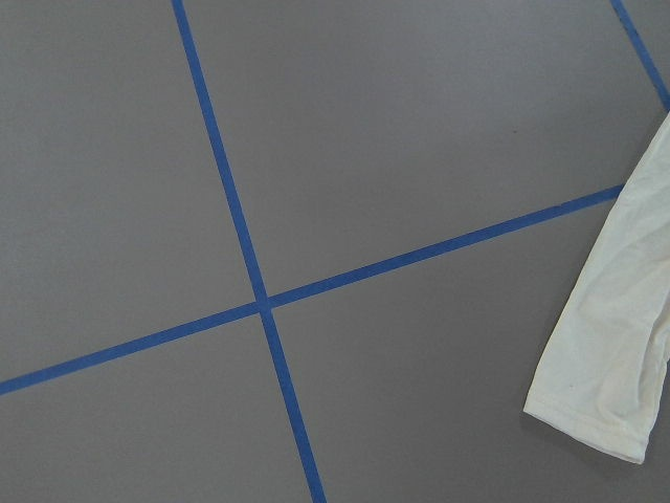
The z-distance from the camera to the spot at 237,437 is 38.2 cm.
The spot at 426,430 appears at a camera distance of 38.1 cm.
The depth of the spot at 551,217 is 41.6 cm.
